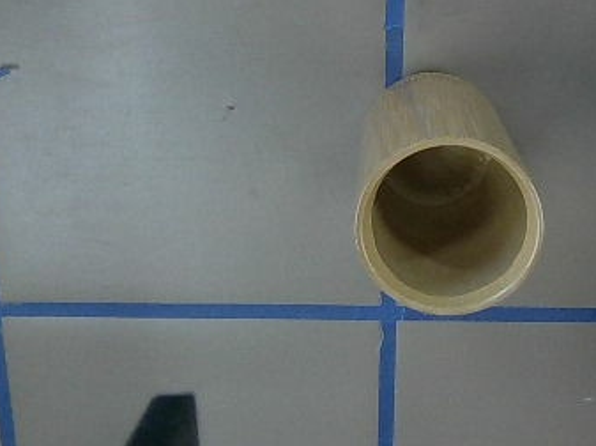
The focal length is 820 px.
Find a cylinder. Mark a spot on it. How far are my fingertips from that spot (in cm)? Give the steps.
Where the fingertips would meet: pixel (444, 412), depth ≈ 16.0 cm
Cylinder: pixel (446, 215), depth ≈ 45.7 cm
Ahead = object depth - fingertip depth = 45.7 - 16.0 = 29.7 cm
Right of the fingertips ≈ 2.1 cm
Down from the fingertips ≈ 0.2 cm
Distance = sqrt(ahead^2 + right^2 + down^2) = sqrt(29.7^2 + 2.1^2 + 0.2^2) = 29.8 cm
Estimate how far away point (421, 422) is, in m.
0.53
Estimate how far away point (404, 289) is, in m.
0.37
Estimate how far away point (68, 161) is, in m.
0.48
